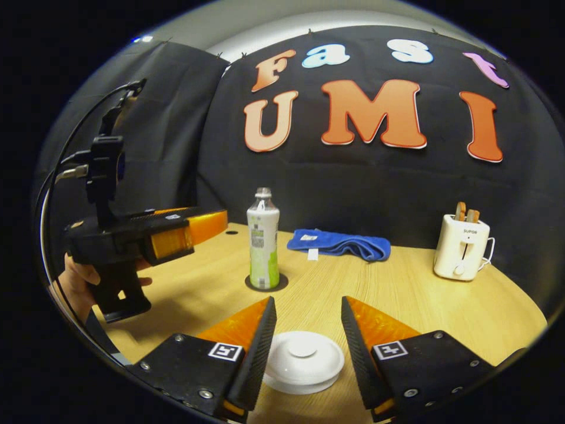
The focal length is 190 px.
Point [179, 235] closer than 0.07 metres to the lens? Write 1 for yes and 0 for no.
0
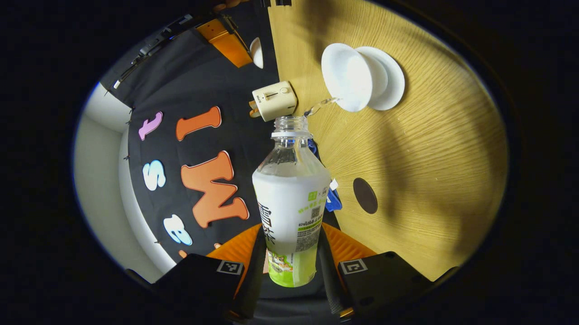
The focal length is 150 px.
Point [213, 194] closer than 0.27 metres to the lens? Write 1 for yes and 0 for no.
0
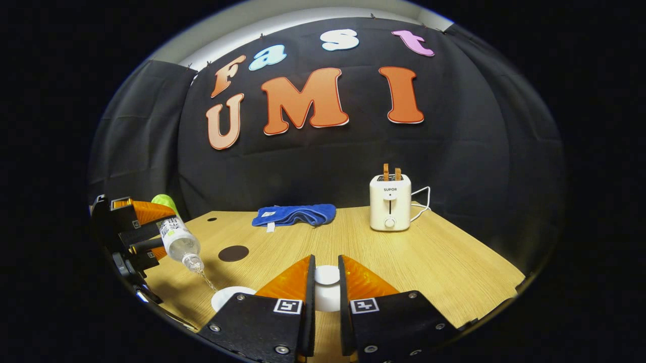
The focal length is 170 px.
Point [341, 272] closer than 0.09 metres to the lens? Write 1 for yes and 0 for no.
0
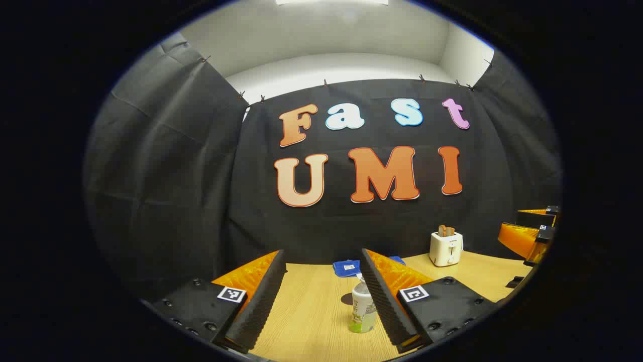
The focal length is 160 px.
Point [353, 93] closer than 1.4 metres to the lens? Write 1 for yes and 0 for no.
1
